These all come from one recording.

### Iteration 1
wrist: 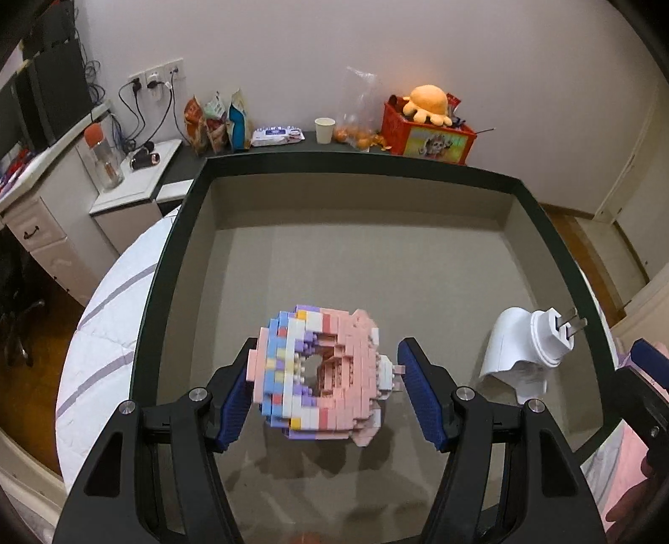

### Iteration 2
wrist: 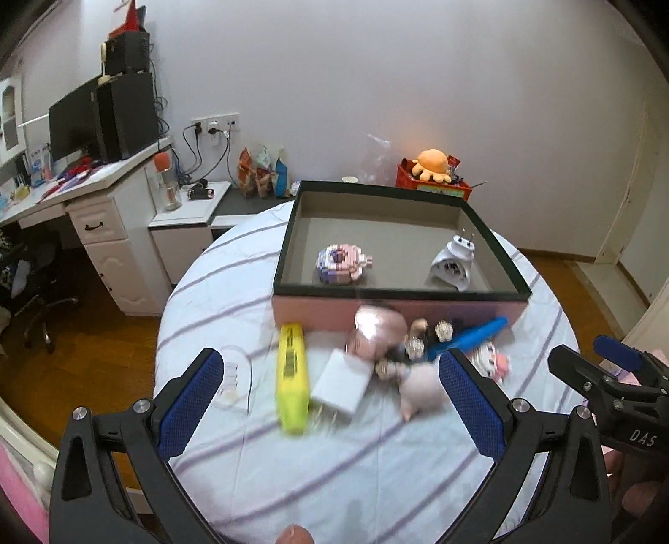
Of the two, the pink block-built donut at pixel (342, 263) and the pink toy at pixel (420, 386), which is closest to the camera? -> the pink toy
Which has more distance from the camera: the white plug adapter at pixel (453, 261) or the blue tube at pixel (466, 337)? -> the white plug adapter
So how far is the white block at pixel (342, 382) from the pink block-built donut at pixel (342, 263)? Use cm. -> 13.7 cm
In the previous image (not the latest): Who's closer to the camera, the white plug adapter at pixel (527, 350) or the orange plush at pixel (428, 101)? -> the white plug adapter
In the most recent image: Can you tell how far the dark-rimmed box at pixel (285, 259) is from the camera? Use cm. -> 26.5 cm
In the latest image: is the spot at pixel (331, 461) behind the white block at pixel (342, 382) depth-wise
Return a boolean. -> false
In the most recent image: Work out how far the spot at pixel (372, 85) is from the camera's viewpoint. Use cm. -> 94.4 cm
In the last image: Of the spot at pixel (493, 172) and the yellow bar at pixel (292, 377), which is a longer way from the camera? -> the spot at pixel (493, 172)
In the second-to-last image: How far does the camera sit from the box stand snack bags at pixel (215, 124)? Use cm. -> 74.2 cm
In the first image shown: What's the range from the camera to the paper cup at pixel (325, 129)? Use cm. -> 85.3 cm
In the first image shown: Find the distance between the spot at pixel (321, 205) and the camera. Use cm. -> 20.8 cm
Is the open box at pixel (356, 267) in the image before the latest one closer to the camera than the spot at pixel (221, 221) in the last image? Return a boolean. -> true
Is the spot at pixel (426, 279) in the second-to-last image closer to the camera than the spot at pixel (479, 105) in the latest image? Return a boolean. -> true
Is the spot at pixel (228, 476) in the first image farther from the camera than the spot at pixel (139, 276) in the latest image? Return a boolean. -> false
